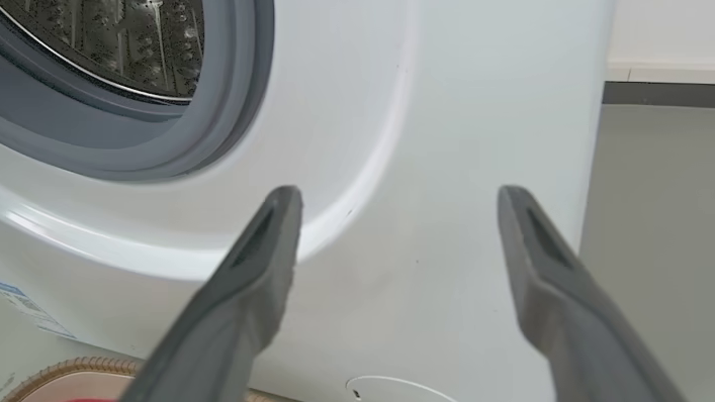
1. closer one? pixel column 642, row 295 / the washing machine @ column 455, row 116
washing machine @ column 455, row 116
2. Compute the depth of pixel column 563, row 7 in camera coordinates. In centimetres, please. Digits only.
15.1
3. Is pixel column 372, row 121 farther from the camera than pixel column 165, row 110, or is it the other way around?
pixel column 165, row 110
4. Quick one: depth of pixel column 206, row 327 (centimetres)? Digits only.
7.9
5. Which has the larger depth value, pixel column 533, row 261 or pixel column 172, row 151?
pixel column 172, row 151
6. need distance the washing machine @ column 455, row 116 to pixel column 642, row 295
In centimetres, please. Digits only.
47.8
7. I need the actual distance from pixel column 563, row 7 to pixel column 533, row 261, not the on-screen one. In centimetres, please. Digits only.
10.4
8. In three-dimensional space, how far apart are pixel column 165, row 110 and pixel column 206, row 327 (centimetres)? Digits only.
35.4
